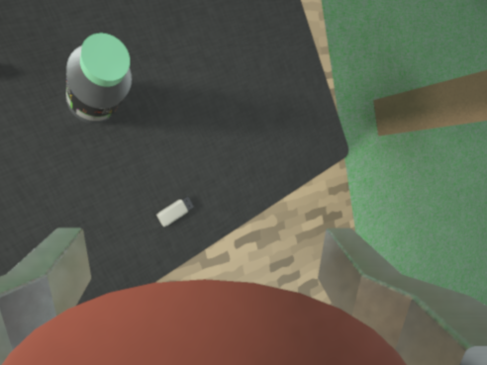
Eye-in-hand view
fingertip move to the point at (x=268, y=0): 8.4 centimeters right, 14.8 centimeters up, 35.4 centimeters forward
the bottle near (x=97, y=78) offset from fingertips: 6.9 centimeters left, 5.6 centimeters up, 11.3 centimeters forward
the plug near (x=174, y=211) left/right of gripper: left
Wrist image vertical direction from the gripper axis for the point at (x=311, y=93): up
the plug near (x=174, y=211) depth estimate: 31.6 centimeters
jaw tips to the point at (x=311, y=93) forward along the approach axis: 34.5 centimeters
TCP approach distance the point at (x=206, y=228): 21.5 centimeters
